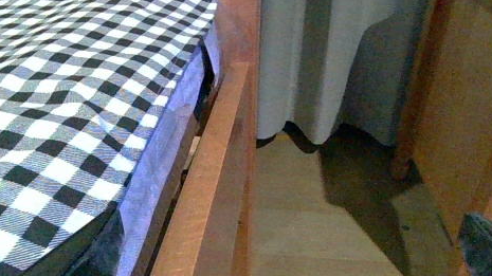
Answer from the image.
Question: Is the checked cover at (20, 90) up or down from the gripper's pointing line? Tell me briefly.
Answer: You'd move down.

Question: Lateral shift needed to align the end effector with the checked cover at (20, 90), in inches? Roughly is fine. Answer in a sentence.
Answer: In the left-right direction, the checked cover at (20, 90) is displaced from the claw by 5 in left.

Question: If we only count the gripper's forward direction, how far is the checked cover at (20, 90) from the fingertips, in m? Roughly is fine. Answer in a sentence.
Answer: The along-axis distance from the fingertips to the checked cover at (20, 90) works out to 0.13 m.

